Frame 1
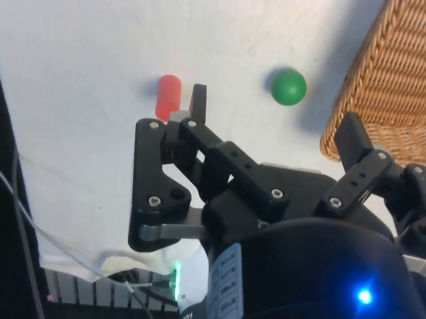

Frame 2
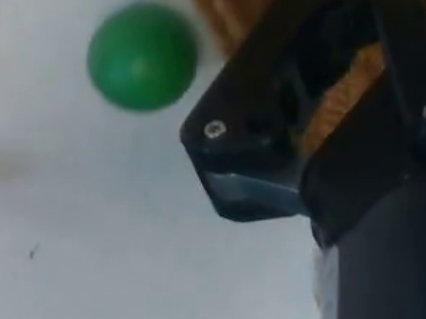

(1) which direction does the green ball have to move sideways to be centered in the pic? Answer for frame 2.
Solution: Right.
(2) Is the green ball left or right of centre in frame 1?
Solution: Right.
